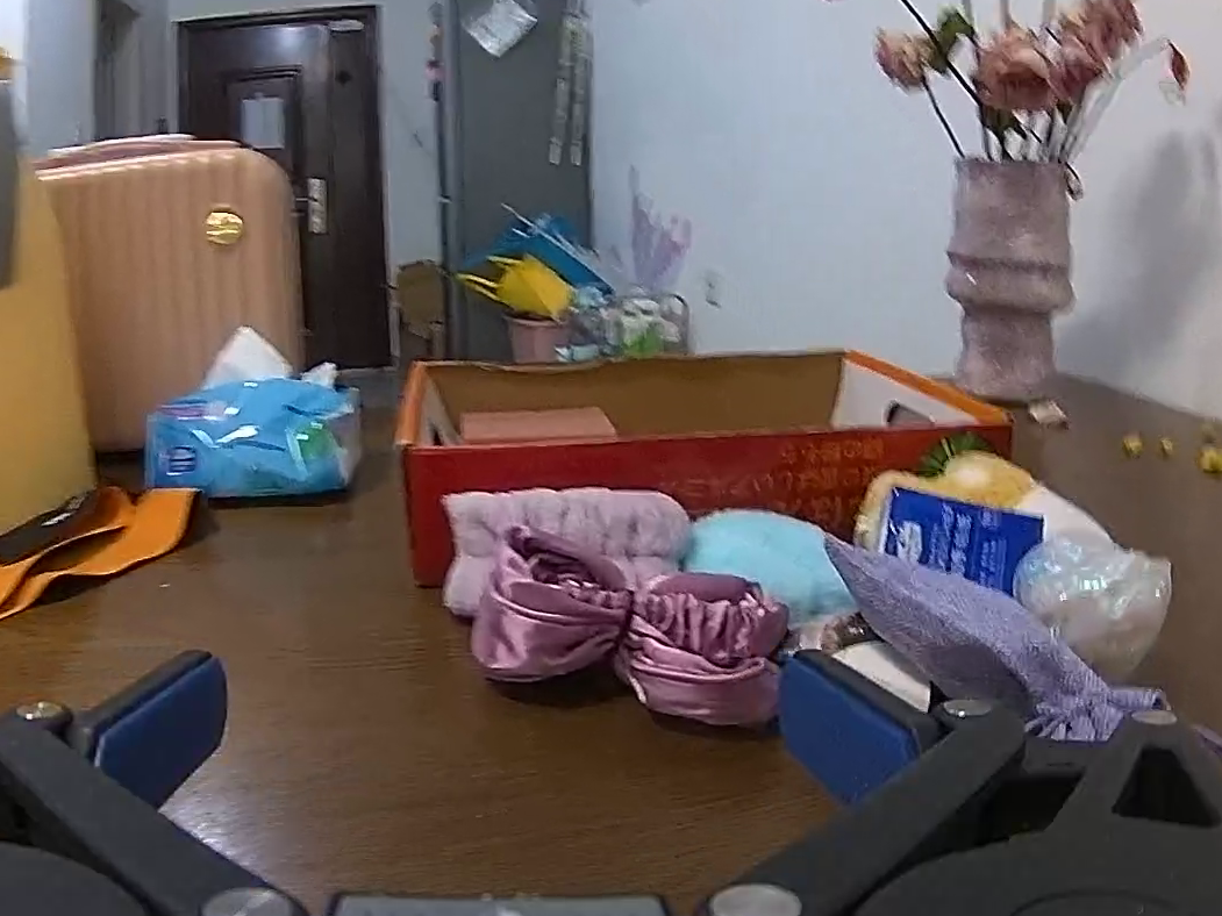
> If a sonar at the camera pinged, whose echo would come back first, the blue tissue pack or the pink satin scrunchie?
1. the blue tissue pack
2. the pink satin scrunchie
2.
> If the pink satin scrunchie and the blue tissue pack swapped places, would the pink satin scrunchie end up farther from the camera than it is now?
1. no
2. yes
2.
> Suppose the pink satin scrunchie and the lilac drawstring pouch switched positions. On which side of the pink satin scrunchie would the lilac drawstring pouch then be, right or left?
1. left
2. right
1.
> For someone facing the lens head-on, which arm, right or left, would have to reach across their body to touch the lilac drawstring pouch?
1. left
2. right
2.
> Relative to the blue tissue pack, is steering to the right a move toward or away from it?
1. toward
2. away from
2.
